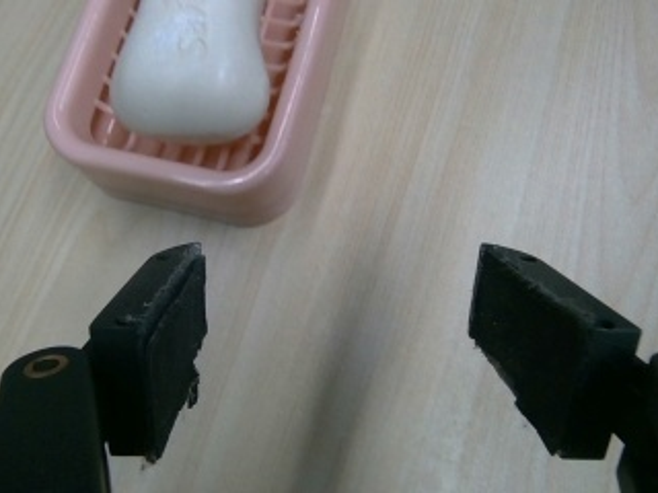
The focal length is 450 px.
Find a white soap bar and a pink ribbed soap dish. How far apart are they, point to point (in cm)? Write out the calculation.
White soap bar: pixel (190, 91), depth ≈ 13.2 cm
Pink ribbed soap dish: pixel (229, 181), depth ≈ 13.8 cm
Gap across the image ≈ 2.8 cm
Depth gap = 13.8 - 13.2 = 0.6 cm
Total distance = sqrt(gap across the image^2 + depth gap^2) = sqrt(2.8^2 + 0.6^2) = 2.9 cm
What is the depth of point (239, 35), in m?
0.135
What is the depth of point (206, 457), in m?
0.151
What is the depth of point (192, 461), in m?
0.151
